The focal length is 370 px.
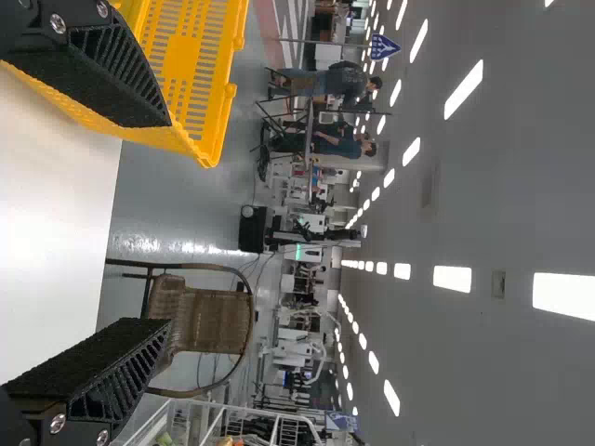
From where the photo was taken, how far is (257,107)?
16.141ft

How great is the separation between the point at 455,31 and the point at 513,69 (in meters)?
2.108

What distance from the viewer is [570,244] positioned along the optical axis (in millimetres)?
2503

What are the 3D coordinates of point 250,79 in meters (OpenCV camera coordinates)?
(-0.625, -1.737, 4.474)

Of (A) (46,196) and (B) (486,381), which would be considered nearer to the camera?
(A) (46,196)

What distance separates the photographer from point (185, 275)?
2.909 meters

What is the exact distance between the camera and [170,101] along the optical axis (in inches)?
21.63

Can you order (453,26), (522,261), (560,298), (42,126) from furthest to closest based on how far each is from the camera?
(453,26), (522,261), (560,298), (42,126)

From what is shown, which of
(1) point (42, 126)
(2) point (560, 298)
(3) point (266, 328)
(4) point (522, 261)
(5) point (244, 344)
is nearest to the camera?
(1) point (42, 126)

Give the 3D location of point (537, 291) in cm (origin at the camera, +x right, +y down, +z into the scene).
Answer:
(176.9, 53.0, 272.2)

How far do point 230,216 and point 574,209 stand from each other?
3.125 meters

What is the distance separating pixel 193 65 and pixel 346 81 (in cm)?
504.7

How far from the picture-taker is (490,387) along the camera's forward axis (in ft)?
10.940

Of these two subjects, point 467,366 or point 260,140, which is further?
point 260,140

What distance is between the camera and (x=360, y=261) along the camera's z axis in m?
9.389

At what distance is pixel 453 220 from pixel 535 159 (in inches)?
66.79

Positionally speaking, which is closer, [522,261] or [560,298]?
[560,298]

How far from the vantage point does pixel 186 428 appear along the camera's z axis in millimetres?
2985

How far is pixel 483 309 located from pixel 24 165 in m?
3.954

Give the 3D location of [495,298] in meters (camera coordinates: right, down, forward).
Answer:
(1.813, 0.733, 3.413)

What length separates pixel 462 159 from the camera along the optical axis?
4.521 m

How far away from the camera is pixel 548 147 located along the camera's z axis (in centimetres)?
285.7

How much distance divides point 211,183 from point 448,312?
10.522 ft
